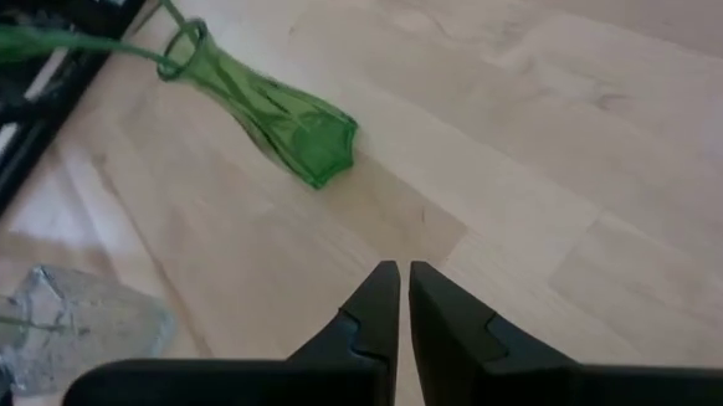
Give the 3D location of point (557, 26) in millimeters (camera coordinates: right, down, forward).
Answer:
(120, -108, 242)

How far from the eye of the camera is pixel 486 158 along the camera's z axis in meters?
0.24

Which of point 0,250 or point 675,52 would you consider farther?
point 0,250

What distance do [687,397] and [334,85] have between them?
12.31 inches

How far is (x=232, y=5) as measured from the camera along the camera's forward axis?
1.425 feet

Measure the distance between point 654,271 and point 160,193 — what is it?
400 mm

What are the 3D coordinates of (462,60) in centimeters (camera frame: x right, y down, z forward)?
(6.8, -9.6, 26.9)

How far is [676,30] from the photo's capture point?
20.8cm

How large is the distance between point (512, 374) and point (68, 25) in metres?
0.66

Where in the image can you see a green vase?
(273,114)

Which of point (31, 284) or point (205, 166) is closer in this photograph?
point (31, 284)

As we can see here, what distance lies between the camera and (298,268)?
11.23 inches

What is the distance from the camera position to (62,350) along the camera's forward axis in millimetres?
258

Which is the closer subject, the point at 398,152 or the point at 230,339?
the point at 398,152

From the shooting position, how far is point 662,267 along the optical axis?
7.15 inches

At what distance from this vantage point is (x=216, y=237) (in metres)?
0.34

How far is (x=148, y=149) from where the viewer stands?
1.421 feet

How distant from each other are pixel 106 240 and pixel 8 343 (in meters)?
0.19
